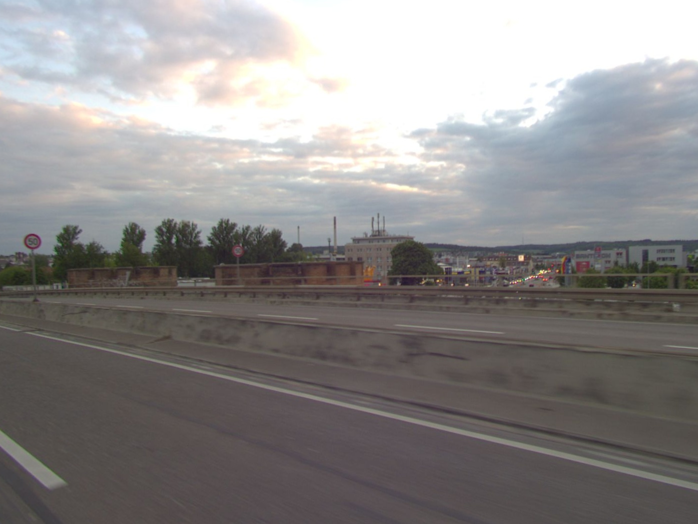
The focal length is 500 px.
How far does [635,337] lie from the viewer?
369 inches

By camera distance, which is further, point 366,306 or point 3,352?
point 366,306

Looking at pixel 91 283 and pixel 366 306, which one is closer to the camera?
pixel 366 306

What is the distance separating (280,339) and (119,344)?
492cm

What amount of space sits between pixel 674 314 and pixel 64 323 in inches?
690

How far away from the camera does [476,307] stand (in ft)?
52.4

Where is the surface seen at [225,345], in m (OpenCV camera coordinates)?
(-2.35, 1.54, 9.60)

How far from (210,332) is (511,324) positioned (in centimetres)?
722

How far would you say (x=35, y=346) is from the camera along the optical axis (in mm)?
11972

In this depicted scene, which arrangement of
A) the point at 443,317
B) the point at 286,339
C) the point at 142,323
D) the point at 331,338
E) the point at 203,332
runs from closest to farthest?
the point at 331,338, the point at 286,339, the point at 203,332, the point at 142,323, the point at 443,317

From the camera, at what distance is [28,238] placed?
19.7 meters

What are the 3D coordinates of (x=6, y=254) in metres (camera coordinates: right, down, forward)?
(-12.73, -0.26, 19.24)

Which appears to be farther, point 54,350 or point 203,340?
point 54,350

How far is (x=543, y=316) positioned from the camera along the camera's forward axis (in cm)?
1411

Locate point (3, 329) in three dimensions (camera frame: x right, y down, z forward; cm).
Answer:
(-1145, 218, 1715)

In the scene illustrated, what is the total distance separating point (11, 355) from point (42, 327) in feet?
21.7

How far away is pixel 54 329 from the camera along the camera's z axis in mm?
15407

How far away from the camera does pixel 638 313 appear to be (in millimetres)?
12469

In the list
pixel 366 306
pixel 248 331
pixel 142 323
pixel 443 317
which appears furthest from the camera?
pixel 366 306

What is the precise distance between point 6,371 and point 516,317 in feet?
39.6

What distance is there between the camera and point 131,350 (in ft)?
34.7

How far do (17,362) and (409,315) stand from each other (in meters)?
10.4

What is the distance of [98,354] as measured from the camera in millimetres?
10318
